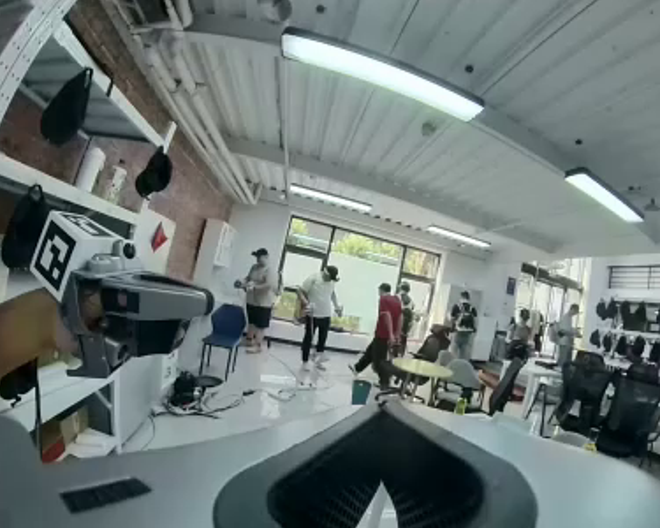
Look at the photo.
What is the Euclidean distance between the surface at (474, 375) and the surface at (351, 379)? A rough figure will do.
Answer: 1.9m
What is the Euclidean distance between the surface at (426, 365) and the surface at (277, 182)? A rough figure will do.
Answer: 3.9m
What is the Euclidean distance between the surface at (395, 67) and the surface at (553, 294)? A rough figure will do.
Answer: 6.0m
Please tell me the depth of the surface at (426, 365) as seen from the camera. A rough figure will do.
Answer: 2.5m
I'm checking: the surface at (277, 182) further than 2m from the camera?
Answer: yes
